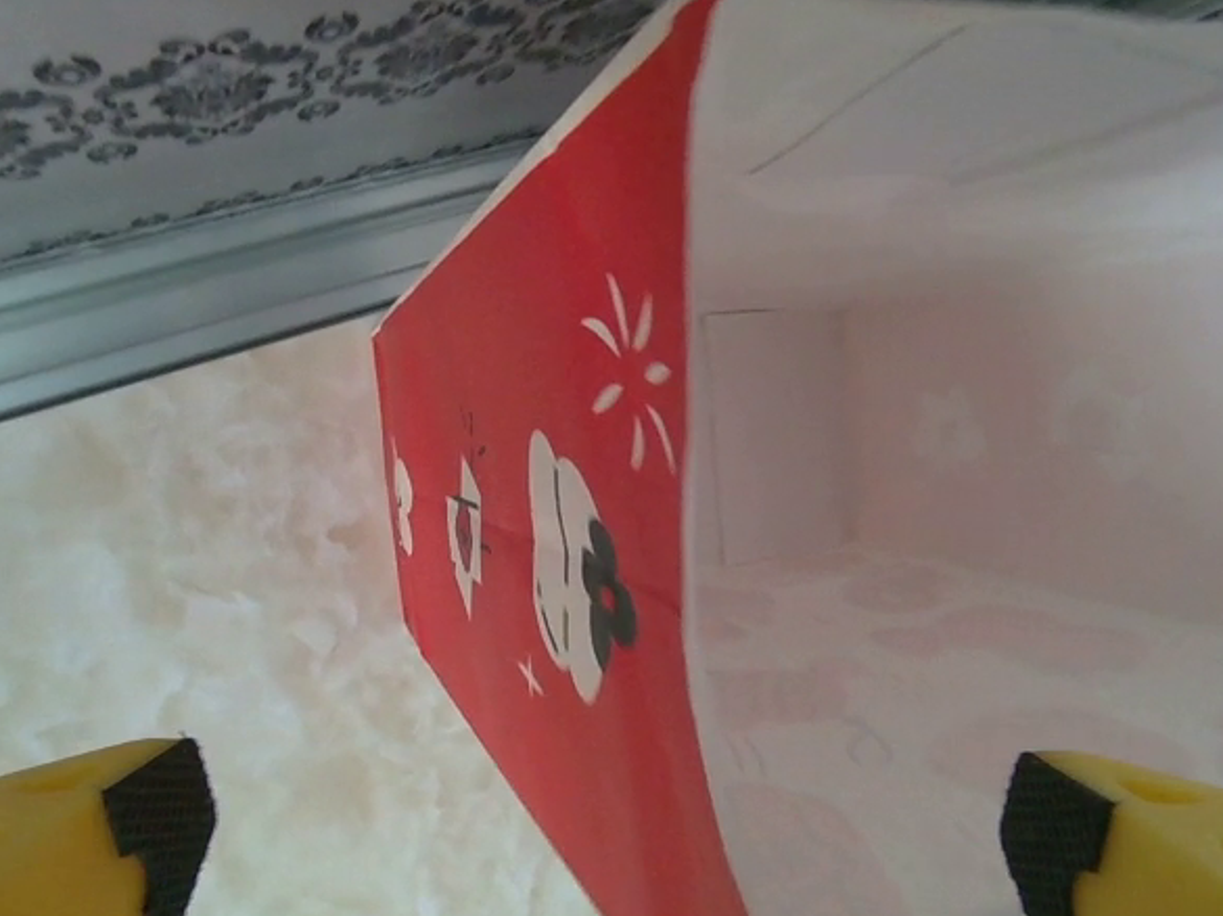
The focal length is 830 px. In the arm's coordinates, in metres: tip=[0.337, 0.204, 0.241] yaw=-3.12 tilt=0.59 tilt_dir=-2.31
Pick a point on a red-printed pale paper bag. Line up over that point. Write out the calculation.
Red-printed pale paper bag: at (835, 400)
Going straight down, the gripper lands at: (347, 553)
Offset right in the picture ~ 0.212 m
Offset up in the picture ~ 0.061 m
Picture right, in the arm's axes = (cos(yaw), sin(yaw)) = (cos(-3.12), sin(-3.12)) = (-1.000, -0.022)
Picture up, in the arm's axes = (-sin(yaw), cos(yaw)) = (0.022, -1.000)
Move = offset right * picture right + offset up * picture up = 0.212 * (-1.000, -0.022) + 0.061 * (0.022, -1.000) = (-0.211, -0.066) m
Goal = tip + move = (0.337, 0.204) + (-0.211, -0.066) = (0.126, 0.138) m
Distance to move = sqrt((-0.211)**2 + (-0.066)**2) = 0.221 m
Lined up already (within 0.02 m)? 0.221 >= 0.02, so no
